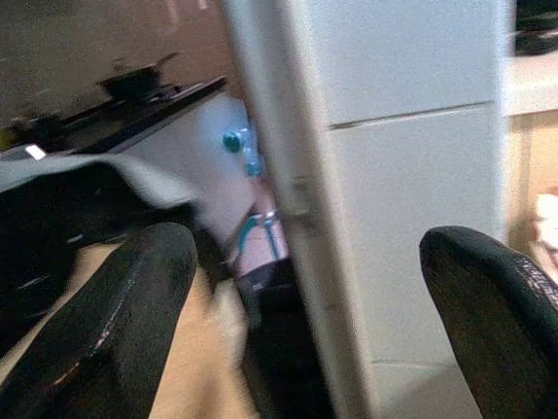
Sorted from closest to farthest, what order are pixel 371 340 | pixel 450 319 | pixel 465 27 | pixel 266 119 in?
pixel 450 319 < pixel 465 27 < pixel 266 119 < pixel 371 340

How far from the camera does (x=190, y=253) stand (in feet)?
0.33

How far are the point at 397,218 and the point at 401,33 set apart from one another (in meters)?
0.15

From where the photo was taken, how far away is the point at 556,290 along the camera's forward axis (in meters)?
0.07

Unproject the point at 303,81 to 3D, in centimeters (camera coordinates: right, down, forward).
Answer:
(1.8, -9.3, 28.4)

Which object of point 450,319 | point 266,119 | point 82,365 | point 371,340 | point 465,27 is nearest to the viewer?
point 82,365

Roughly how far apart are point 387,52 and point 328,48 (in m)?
0.04

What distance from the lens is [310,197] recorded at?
1.090 feet

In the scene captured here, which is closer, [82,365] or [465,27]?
[82,365]

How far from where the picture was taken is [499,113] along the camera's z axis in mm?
275

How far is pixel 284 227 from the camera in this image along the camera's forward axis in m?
0.37

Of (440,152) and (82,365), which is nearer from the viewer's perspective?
(82,365)

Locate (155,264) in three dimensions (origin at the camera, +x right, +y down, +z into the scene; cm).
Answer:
(-2.5, 1.1, 8.0)

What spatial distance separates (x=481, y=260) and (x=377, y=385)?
430mm

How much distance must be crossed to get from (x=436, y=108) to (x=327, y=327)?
24.8 cm

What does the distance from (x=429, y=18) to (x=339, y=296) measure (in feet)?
0.83

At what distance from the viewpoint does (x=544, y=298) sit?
2.50 inches

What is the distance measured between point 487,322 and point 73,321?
7.3 centimetres

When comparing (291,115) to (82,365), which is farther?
(291,115)

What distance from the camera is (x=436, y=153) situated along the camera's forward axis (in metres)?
0.30

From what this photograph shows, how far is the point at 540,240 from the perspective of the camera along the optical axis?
358 millimetres

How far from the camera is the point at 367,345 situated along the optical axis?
42.3 centimetres

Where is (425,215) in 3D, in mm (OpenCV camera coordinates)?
(123, 5, 330)
